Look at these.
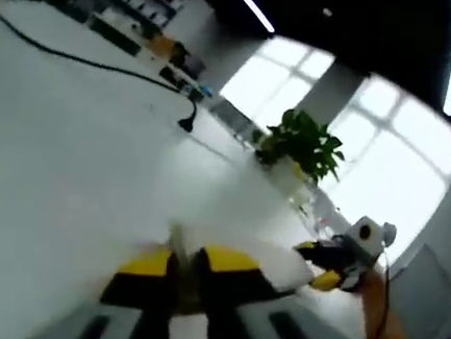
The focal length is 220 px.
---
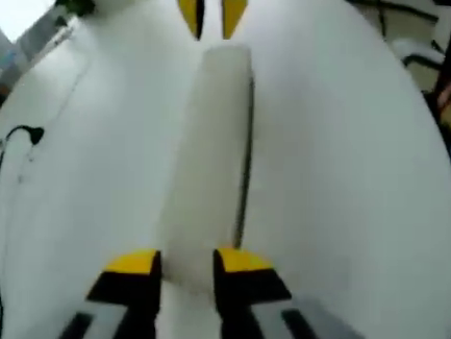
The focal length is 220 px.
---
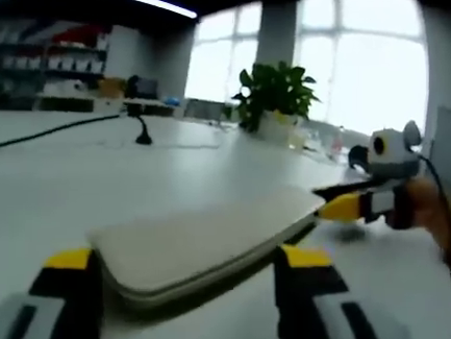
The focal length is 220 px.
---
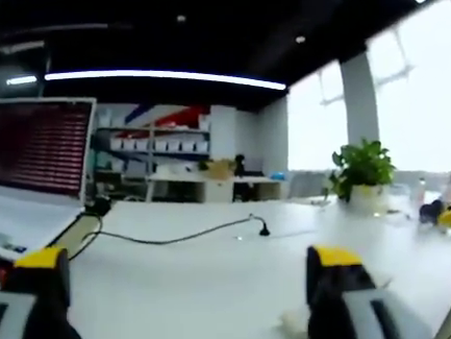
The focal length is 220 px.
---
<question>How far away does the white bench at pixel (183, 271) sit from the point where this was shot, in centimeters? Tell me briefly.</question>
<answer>Roughly 40.9 cm.</answer>
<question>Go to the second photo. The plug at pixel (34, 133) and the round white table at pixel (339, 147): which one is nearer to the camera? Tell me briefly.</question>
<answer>The round white table, I think.</answer>
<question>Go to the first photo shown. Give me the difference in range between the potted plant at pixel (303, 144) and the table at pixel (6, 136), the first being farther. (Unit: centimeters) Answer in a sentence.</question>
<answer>I'd say 85.9 cm.</answer>
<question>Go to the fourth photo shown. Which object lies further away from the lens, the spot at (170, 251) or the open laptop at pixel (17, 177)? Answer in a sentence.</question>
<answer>The spot at (170, 251) is more distant.</answer>
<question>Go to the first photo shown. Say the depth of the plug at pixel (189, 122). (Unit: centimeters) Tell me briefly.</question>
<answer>Roughly 44.4 cm.</answer>
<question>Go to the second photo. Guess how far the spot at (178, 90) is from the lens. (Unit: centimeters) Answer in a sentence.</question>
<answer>The spot at (178, 90) sits about 24.9 cm away.</answer>
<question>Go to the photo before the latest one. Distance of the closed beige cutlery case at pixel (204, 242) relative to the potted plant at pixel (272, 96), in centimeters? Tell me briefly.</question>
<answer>Close to 89.5 cm.</answer>
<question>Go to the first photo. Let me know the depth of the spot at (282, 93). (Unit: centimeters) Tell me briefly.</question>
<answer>328.4 cm or so.</answer>
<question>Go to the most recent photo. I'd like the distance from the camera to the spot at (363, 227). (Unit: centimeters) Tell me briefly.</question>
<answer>68.5 cm or so.</answer>
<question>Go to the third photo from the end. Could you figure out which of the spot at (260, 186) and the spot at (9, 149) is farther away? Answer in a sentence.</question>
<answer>That's the spot at (9, 149).</answer>
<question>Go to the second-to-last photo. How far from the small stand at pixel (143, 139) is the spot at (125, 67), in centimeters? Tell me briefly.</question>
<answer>Roughly 480.0 cm in a straight line.</answer>
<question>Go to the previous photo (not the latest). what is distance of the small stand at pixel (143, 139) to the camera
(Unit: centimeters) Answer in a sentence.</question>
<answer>I'd say 43.5 cm.</answer>
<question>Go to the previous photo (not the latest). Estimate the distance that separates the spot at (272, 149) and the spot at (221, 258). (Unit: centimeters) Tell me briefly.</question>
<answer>approx 64.4 cm</answer>
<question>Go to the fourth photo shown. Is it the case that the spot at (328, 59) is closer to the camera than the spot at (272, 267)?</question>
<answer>nope</answer>
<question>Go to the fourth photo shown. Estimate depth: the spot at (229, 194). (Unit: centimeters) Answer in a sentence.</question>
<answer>Its depth is about 310.0 cm.</answer>
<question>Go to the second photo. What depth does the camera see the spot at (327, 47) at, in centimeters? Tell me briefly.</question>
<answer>23.4 cm from the camera.</answer>
